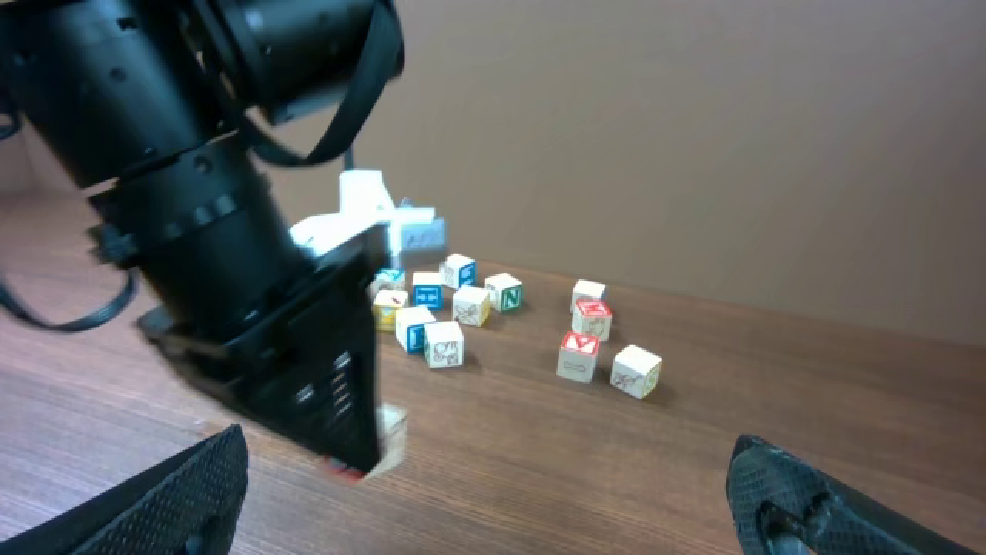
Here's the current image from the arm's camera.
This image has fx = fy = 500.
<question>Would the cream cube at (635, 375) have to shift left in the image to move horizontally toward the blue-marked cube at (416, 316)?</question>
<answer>yes</answer>
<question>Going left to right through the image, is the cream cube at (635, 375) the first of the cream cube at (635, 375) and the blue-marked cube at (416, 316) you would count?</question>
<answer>no</answer>
